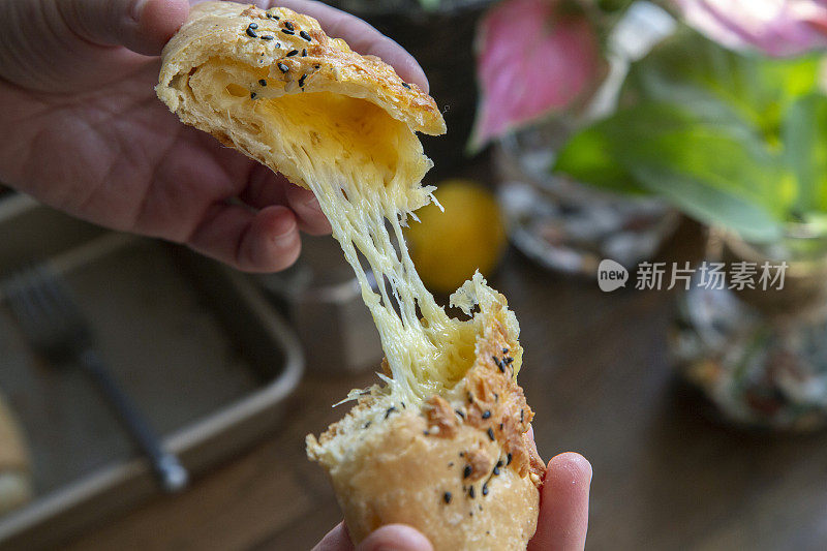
the lemon aperture needed (inches)	2.4
distance from camera to the lemon (inches)	25.6
